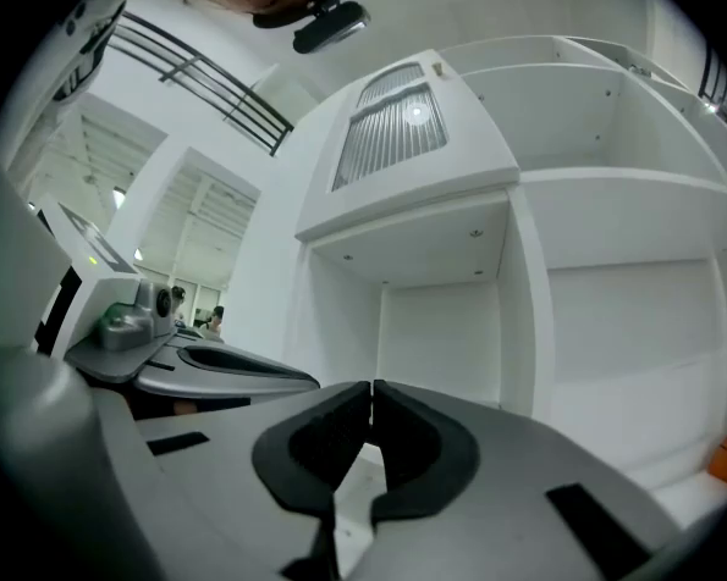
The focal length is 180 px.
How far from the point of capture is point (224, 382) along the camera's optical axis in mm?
74

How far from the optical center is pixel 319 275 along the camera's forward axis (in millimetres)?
297

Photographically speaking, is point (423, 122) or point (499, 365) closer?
point (423, 122)

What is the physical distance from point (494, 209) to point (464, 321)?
0.838ft

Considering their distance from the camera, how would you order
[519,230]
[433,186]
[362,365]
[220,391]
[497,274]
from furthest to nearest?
[362,365], [497,274], [433,186], [519,230], [220,391]

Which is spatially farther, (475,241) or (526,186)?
(475,241)

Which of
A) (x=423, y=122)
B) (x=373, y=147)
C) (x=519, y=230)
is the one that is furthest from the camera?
(x=373, y=147)

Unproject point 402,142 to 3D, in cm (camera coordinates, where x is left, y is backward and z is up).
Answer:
(-5.5, -22.0, 21.4)

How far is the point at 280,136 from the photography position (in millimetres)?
1901

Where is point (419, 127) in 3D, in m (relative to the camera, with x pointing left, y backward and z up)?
(-0.080, -0.209, 0.237)

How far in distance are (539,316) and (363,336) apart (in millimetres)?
330

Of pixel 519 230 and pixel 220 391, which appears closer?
pixel 220 391

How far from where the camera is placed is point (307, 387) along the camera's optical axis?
0.110 m

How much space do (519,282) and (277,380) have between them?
0.215m

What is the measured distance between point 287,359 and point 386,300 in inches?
11.09

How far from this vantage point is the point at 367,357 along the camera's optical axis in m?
0.407

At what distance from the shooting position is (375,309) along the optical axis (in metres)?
0.444

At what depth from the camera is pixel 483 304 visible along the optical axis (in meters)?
0.331

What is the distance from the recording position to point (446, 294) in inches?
14.98

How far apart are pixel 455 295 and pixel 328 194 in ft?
1.037

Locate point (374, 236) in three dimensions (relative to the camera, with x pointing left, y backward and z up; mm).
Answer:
(-14, -233, 71)

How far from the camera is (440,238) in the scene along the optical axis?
21.9cm

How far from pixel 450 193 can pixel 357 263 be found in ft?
0.627
